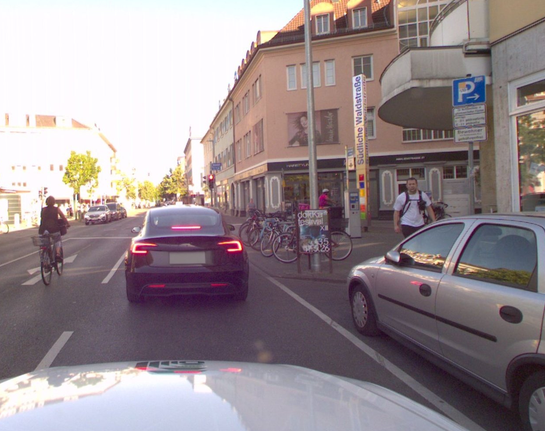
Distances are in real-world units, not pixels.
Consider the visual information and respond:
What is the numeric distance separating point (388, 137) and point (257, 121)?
844 cm

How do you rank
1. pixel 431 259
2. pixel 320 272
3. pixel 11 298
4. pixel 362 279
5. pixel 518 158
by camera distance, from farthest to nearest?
pixel 518 158
pixel 320 272
pixel 11 298
pixel 362 279
pixel 431 259

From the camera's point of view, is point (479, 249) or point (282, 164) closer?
point (479, 249)

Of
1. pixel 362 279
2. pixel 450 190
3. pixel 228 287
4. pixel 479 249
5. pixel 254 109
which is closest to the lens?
pixel 479 249

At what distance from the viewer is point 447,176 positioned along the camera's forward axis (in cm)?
3156

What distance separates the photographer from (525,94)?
957 cm

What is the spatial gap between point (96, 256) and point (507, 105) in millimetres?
10101

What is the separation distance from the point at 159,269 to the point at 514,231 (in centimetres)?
393

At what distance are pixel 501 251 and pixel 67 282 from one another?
685 cm

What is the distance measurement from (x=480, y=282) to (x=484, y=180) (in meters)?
9.89

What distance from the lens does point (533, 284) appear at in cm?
305

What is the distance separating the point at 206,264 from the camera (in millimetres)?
5745

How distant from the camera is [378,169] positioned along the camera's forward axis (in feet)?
90.7

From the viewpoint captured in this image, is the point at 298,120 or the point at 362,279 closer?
the point at 362,279

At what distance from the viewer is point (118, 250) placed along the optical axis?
12910 millimetres

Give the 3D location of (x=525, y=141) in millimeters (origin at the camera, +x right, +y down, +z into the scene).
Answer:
(4593, -1418, 9604)

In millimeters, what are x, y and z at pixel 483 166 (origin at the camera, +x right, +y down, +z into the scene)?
(5050, -1262, 12459)

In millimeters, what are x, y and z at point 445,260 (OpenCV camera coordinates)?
(1272, 341, 3824)

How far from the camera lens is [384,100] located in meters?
11.0

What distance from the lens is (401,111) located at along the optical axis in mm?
12550

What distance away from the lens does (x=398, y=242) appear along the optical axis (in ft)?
15.3

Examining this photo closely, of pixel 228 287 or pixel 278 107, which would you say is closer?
pixel 228 287

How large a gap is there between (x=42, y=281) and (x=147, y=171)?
57237 mm
